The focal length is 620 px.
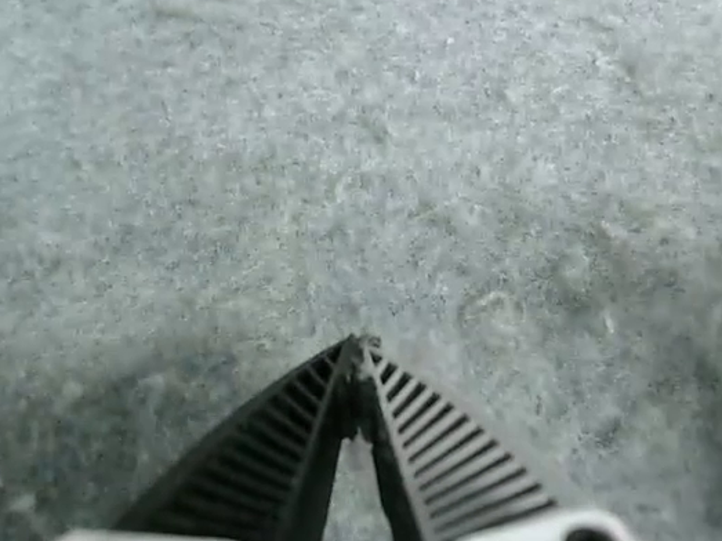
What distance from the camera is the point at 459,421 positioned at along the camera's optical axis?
0.098m

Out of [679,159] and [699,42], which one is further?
[699,42]

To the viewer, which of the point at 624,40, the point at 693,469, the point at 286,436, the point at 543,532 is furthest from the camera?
the point at 624,40

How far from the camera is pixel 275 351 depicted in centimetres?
19.3

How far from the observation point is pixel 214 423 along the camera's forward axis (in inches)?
7.13

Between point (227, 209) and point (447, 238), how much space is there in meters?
0.078

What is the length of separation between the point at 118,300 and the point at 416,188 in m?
0.108

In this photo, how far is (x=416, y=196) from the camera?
0.745ft

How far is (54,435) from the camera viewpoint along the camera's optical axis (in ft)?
0.585

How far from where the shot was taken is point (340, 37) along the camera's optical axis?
0.272 meters

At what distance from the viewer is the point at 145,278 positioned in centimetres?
20.5

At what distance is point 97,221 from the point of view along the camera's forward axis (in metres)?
0.216

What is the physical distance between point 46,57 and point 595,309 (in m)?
0.235

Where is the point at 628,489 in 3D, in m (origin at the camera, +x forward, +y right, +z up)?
(0.175, 0.076, -0.062)

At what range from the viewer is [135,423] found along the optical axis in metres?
0.181

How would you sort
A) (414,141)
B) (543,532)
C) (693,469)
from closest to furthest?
(543,532) < (693,469) < (414,141)

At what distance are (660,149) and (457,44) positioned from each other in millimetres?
97

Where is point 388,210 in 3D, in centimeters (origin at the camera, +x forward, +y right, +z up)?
(22.3, 1.0, 2.2)

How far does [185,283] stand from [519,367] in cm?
11.0

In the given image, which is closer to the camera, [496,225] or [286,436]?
[286,436]

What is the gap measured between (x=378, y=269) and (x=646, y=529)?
0.110 metres

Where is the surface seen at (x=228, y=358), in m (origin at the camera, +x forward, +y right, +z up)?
(0.191, -0.040, -0.027)

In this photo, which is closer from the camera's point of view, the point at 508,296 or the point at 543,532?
the point at 543,532
